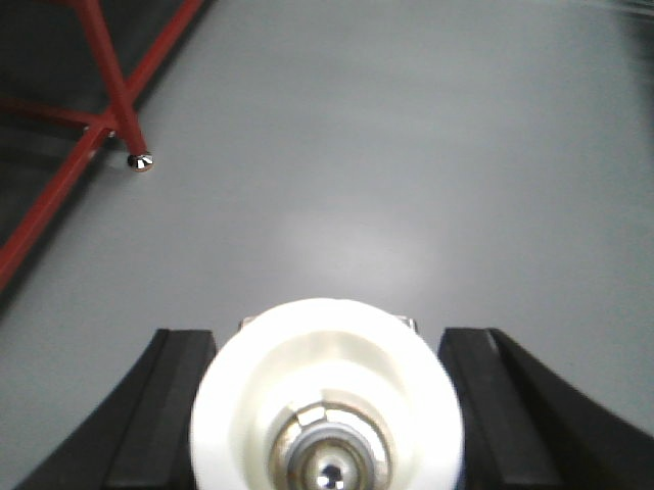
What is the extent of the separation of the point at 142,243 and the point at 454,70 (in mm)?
1284

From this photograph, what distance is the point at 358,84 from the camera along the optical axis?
184.7 cm

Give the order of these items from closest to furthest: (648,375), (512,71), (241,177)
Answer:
1. (648,375)
2. (241,177)
3. (512,71)

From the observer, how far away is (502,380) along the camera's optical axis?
0.109 m

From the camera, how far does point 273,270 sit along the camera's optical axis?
55.01 inches

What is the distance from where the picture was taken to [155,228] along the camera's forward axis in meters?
1.460

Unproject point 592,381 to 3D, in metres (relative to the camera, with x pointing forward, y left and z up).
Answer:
(1.284, -0.669, -0.386)

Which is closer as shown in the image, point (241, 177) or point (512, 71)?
point (241, 177)

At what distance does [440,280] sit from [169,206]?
0.819 metres

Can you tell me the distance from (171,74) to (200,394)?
6.336 ft

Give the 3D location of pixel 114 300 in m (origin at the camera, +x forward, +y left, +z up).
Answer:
(1.328, 0.552, -0.189)

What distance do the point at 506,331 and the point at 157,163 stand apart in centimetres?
114.2

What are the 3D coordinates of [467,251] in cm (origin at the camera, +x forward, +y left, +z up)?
(146.6, -40.8, -6.8)

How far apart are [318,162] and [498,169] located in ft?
1.919

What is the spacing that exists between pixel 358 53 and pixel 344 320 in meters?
1.969

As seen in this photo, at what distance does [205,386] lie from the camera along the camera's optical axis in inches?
4.08

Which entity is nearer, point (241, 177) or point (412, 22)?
point (241, 177)

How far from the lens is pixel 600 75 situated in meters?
1.975

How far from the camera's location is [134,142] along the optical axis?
60.25 inches

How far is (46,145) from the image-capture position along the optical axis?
1644mm

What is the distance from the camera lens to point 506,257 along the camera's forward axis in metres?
1.462

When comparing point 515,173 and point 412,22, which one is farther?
point 412,22

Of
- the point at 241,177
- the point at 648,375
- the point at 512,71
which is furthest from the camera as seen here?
the point at 512,71
